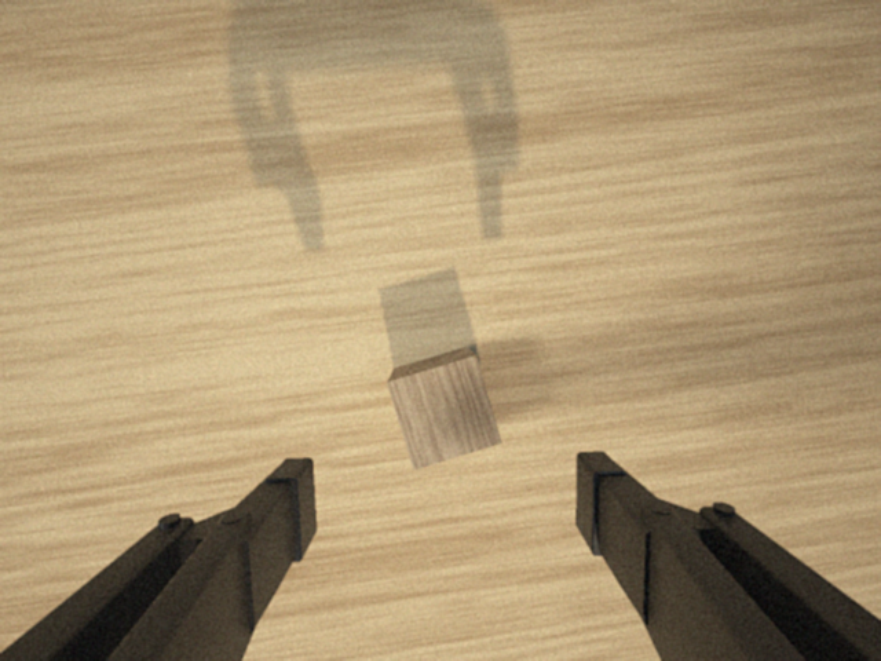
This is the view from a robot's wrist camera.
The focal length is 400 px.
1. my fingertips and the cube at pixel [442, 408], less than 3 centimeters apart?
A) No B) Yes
A
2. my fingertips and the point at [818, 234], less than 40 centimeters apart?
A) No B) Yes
B
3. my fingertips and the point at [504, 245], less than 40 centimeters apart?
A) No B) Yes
B
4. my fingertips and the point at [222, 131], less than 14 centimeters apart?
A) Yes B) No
B
